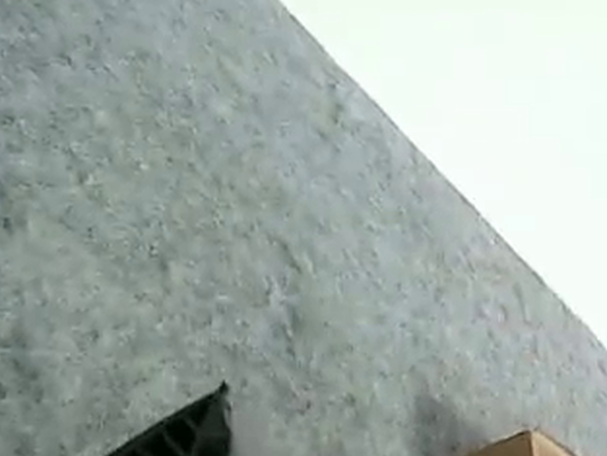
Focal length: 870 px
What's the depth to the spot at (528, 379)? ~45.4 centimeters
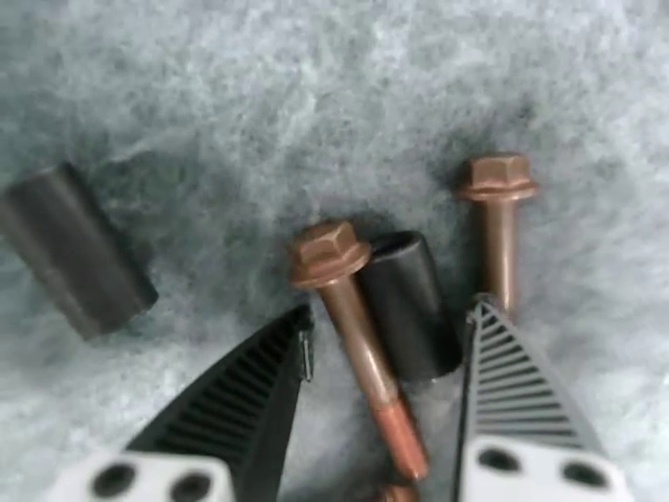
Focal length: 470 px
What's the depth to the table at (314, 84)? ~11.0 centimeters
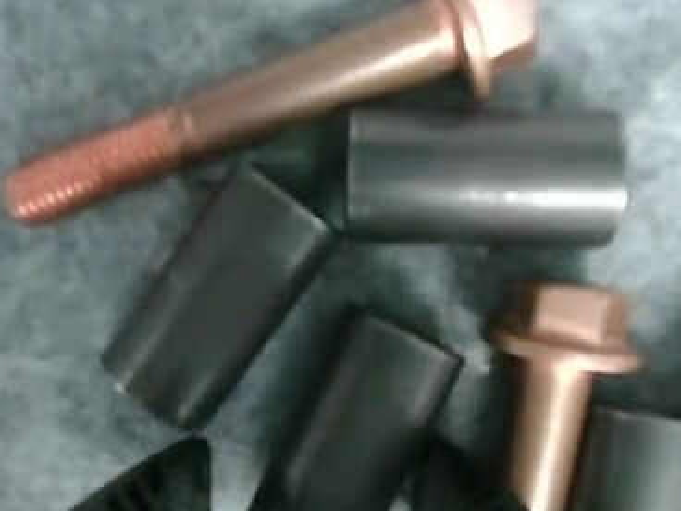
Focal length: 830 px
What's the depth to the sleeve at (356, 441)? ~10.5 centimeters
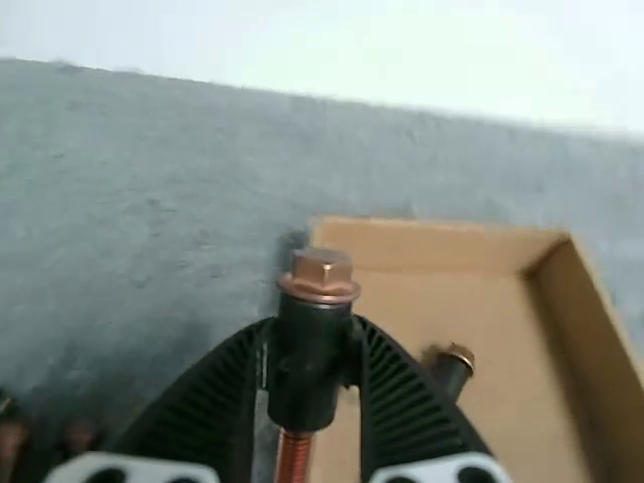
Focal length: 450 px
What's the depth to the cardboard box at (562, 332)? ~26.1 centimeters
